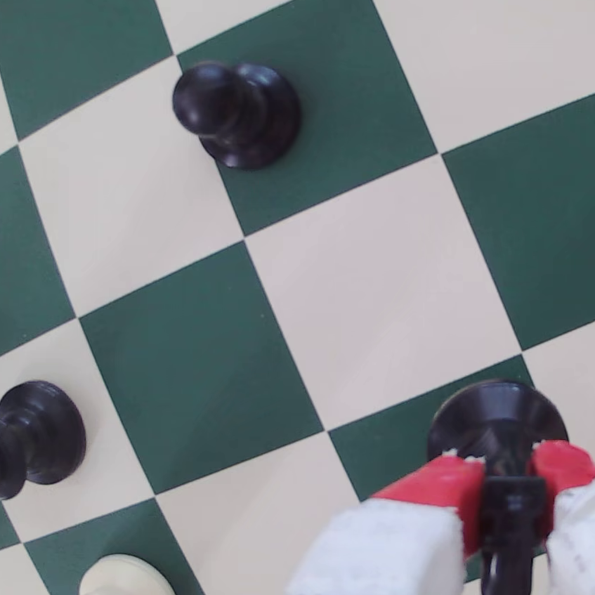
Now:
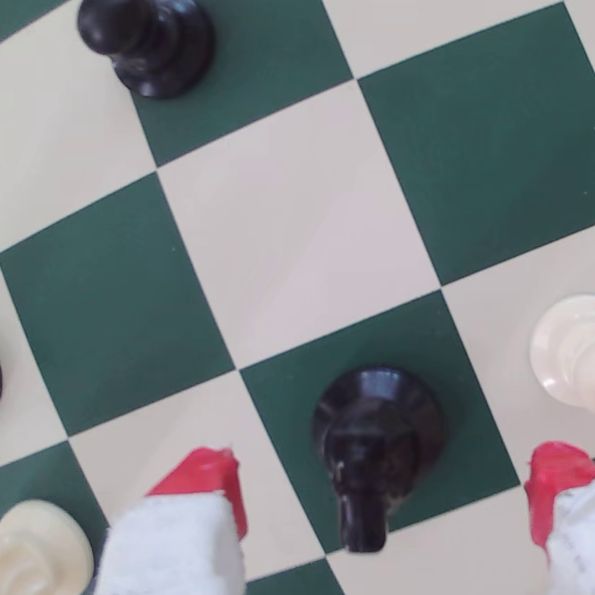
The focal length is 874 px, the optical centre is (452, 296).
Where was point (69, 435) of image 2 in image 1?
[155, 493]
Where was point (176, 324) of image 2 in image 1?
[266, 387]
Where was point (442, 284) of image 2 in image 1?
[522, 349]
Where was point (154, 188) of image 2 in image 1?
[242, 257]
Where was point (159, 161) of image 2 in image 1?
[247, 231]
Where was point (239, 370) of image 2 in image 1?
[328, 431]
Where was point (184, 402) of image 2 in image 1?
[273, 462]
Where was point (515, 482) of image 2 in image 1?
hidden
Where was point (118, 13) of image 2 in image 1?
[216, 97]
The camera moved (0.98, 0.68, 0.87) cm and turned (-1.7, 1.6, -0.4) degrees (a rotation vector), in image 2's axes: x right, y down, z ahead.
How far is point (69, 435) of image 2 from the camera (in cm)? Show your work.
Match in image 1: (155, 493)
Lens distortion: too large to triangulate
Depth ≈ 14.5 cm
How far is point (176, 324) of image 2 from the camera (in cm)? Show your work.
Match in image 1: (266, 387)
Lens distortion: too large to triangulate
Depth ≈ 14.3 cm
